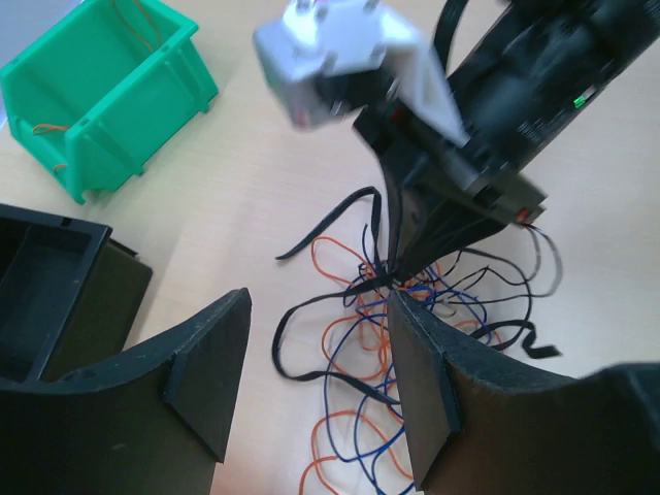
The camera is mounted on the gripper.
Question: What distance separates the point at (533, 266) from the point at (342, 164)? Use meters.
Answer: 0.176 meters

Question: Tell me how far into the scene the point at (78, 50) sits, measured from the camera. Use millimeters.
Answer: 377 millimeters

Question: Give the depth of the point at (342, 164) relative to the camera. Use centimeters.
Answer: 35.7 centimeters

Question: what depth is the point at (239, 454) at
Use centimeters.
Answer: 28.6 centimeters

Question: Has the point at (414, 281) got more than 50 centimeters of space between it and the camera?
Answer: no

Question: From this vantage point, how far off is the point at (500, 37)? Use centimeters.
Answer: 16.6 centimeters

